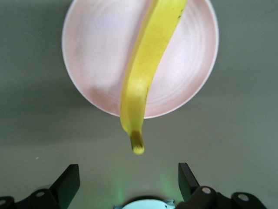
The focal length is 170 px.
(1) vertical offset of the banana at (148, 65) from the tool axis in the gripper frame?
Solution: 10.3 cm up.
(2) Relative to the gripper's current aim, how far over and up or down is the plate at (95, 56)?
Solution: 5.0 cm to the left; 11.7 cm up.
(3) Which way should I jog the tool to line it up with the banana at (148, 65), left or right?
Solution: Right.
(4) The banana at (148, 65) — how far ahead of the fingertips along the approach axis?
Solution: Roughly 5.9 cm.
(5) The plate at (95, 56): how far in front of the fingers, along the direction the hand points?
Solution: Roughly 8.1 cm.
